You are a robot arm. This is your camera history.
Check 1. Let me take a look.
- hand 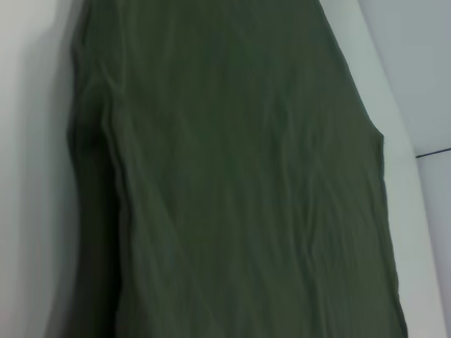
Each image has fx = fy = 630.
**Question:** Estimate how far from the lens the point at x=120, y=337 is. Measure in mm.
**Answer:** 197

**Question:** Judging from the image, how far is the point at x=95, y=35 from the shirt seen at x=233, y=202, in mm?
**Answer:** 126

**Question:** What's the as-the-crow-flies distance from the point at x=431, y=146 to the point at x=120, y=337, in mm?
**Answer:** 1081

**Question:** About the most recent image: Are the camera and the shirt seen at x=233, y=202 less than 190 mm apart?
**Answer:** nope

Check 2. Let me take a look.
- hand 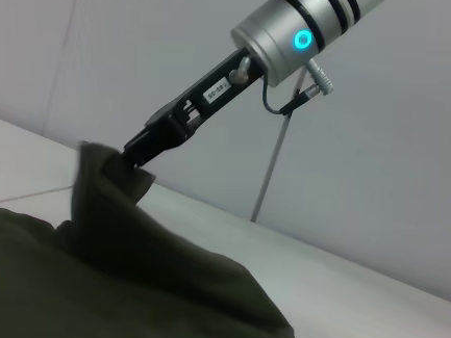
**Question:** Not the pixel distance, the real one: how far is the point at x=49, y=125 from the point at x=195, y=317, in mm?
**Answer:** 592

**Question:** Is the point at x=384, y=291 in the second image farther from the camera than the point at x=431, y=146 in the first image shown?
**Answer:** nope

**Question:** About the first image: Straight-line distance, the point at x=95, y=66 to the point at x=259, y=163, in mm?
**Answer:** 169

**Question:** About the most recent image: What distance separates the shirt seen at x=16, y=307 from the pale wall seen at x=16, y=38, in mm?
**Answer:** 662

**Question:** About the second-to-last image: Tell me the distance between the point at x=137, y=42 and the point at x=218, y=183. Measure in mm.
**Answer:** 84

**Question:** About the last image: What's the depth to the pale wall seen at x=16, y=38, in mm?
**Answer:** 1007

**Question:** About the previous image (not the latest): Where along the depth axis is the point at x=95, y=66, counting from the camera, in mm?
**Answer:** 227

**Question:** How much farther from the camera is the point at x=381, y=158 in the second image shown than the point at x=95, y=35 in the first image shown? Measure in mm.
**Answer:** 618

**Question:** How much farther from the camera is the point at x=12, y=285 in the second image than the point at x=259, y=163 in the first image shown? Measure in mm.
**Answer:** 106

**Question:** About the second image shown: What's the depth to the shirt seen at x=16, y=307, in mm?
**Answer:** 454

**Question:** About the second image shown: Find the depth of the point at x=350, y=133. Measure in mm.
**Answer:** 860

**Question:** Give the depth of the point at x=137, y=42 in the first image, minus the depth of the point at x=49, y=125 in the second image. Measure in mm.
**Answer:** -740

